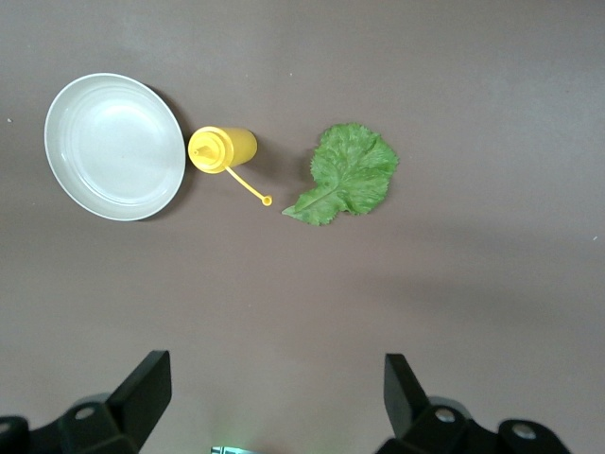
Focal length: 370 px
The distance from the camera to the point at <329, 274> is 55 centimetres.
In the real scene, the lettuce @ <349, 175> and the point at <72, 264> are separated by 46 centimetres, point to point.
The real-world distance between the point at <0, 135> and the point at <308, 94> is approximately 45 centimetres.
